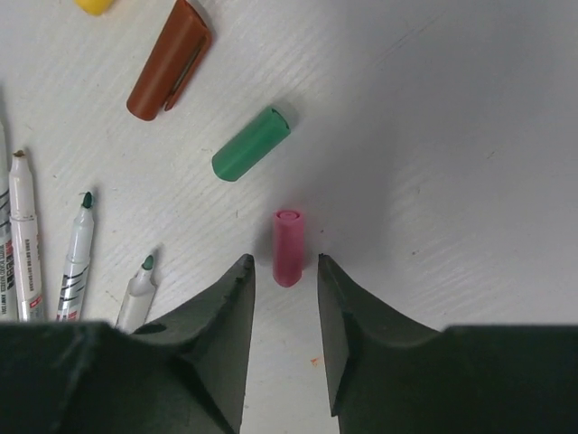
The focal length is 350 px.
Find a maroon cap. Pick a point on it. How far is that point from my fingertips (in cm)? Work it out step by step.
Where the fingertips would meet: pixel (286, 261), depth ≈ 14.9 cm
Maroon cap: pixel (168, 60), depth ≈ 11.6 cm
Forward = object depth - fingertip depth = 11.6 - 14.9 = -3.3 cm
Right of the fingertips ≈ -3.9 cm
Down from the fingertips ≈ -7.1 cm
Straight-line distance = sqrt(forward^2 + right^2 + down^2) = sqrt((-3.3)^2 + (-3.9)^2 + (-7.1)^2) = 8.7 cm
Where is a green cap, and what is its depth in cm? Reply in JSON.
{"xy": [251, 145], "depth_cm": 12.5}
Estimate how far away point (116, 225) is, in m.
0.158
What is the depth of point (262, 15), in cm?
11.4
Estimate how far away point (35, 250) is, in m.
0.166
